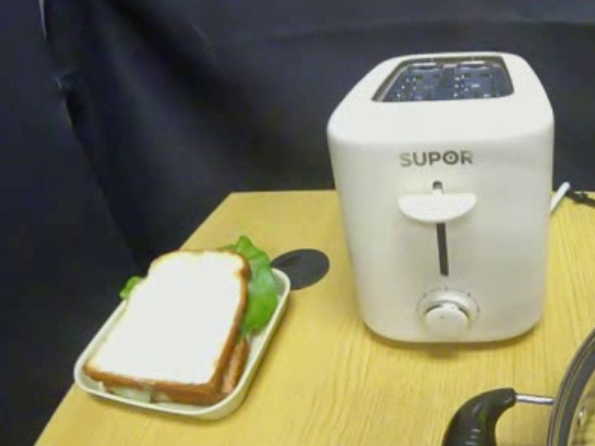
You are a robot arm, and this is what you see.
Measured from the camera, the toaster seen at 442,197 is 222 millimetres away.
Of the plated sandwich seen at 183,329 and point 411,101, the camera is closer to point 411,101.
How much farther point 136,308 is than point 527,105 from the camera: 104 millimetres.
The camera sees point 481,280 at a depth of 243 millimetres.
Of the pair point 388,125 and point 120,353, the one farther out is point 120,353.
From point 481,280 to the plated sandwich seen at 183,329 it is 185 millimetres.
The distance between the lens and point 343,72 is 552 millimetres.
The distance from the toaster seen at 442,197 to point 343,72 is 379 millimetres.
